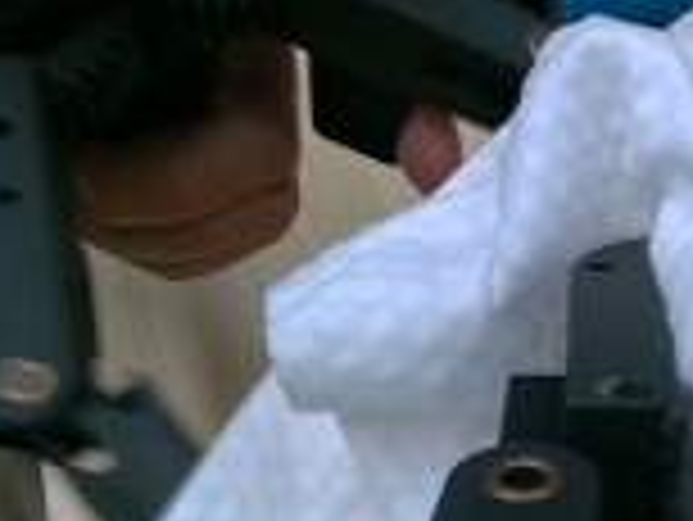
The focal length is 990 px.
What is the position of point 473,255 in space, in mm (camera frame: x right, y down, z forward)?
(13, 0, 98)

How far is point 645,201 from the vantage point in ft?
0.32

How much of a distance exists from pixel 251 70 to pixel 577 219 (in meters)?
0.11

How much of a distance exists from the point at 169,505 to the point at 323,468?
17 mm

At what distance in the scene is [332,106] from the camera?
186mm

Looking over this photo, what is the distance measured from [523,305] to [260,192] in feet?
0.37

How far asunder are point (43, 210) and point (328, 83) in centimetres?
6.3

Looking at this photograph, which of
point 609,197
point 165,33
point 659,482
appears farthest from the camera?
point 165,33

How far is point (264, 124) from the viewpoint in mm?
189

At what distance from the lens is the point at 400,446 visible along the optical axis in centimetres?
10.0

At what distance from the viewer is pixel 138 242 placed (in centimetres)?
19.9

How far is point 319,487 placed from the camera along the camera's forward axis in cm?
10.3

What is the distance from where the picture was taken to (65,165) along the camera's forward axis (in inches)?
5.66

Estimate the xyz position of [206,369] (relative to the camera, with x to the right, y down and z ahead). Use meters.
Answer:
(-0.035, 0.029, 0.280)

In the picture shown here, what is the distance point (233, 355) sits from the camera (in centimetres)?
28.2

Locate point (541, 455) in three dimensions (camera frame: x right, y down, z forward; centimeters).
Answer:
(1.4, 1.4, 6.8)

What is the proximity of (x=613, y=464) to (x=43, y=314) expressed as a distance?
0.262 feet

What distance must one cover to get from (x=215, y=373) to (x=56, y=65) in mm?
140

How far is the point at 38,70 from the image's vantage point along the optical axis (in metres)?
0.15

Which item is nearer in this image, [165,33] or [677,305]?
[677,305]

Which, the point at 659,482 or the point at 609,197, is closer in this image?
the point at 659,482

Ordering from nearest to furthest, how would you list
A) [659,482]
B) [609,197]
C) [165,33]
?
[659,482] → [609,197] → [165,33]

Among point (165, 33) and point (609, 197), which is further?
point (165, 33)
